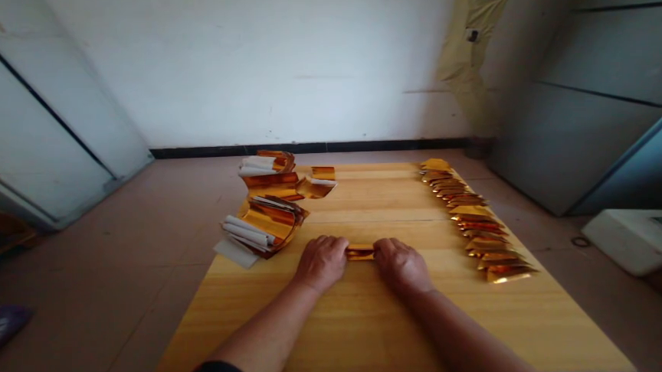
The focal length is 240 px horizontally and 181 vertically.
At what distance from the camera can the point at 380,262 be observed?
43.8 centimetres

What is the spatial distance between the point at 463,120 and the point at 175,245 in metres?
1.945

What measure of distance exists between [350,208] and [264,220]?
19.9 cm

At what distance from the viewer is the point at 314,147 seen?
181.9cm

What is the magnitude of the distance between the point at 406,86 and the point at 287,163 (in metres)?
1.172

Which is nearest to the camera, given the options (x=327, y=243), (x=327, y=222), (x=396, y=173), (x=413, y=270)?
(x=413, y=270)

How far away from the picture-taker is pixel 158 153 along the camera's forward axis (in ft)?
6.253

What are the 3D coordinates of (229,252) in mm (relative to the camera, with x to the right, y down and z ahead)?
(-199, 171, 508)

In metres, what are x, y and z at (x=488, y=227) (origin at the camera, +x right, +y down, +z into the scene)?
(0.336, 0.114, 0.528)

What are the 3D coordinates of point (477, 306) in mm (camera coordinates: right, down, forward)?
(221, 238, 397)

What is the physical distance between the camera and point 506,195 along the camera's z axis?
1368 millimetres

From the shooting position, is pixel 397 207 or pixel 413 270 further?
pixel 397 207

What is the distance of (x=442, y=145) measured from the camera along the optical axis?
1.848 m

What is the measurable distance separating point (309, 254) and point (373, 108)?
4.539 ft

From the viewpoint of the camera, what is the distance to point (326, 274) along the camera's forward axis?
1.354ft

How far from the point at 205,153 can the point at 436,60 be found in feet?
6.216

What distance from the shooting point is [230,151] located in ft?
6.470

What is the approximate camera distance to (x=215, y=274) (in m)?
0.480

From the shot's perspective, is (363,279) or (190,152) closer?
(363,279)

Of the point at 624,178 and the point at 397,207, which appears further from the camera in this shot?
the point at 624,178

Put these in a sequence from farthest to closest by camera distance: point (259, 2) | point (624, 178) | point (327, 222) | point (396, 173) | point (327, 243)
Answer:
1. point (259, 2)
2. point (624, 178)
3. point (396, 173)
4. point (327, 222)
5. point (327, 243)

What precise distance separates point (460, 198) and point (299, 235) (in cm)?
39.7

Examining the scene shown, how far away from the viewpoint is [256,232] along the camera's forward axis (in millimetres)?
466
